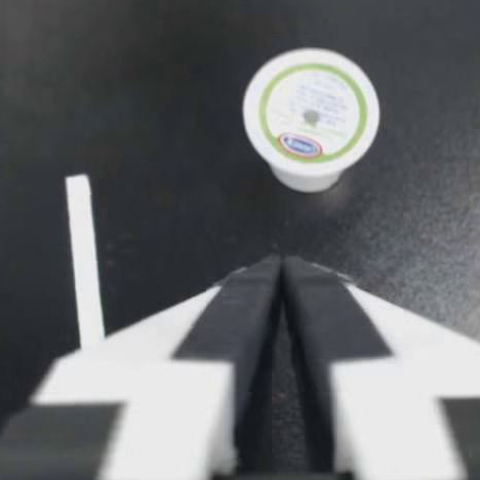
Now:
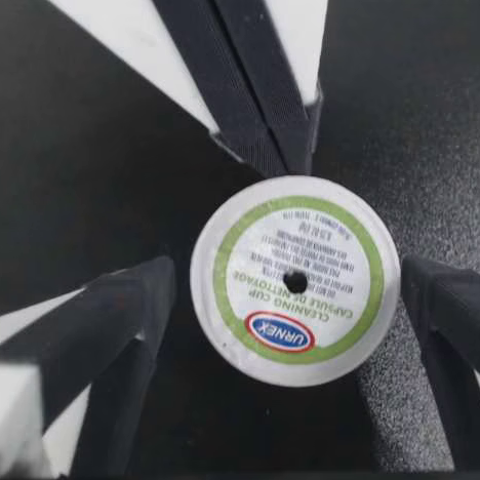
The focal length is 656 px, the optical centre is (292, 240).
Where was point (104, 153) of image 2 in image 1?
[175, 48]
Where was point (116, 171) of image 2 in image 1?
[184, 61]
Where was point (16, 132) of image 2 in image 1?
[113, 33]
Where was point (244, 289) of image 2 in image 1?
[278, 120]
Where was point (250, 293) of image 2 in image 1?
[282, 122]
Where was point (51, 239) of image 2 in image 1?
[138, 105]
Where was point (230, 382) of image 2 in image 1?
[261, 201]
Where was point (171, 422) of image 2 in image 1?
[221, 226]
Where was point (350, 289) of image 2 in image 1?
[345, 121]
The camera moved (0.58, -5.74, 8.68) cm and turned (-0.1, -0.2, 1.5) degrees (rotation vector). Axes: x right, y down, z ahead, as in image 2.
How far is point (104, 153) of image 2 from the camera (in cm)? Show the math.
Match in image 1: (175, 48)
Lens distortion: small
Corrected for the turn = (175, 48) rotated by (0.1, 0.2, -1.5) degrees = (172, 50)
Disparity in y = 50 - 153 = -103 px
Pixels from centre = 50 - 240 = -190 px
Depth = (focal length * move down - pixels from centre * move ahead) / disparity = (656 * (-5.74) - (-190) * 8.68) / (-103) = (-3765.44 - (-1649.2)) / (-103) = -2116.24 / (-103) = 20.5 cm
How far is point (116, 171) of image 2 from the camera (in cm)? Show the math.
Match in image 1: (184, 61)
Lens distortion: small
Corrected for the turn = (184, 61) rotated by (0.1, 0.2, -1.5) degrees = (182, 63)
Disparity in y = 63 - 171 = -108 px
Pixels from centre = 63 - 240 = -177 px
Depth = (focal length * move down - pixels from centre * move ahead) / disparity = (656 * (-5.74) - (-177) * 8.68) / (-108) = (-3765.44 - (-1536.36)) / (-108) = -2229.08 / (-108) = 20.6 cm
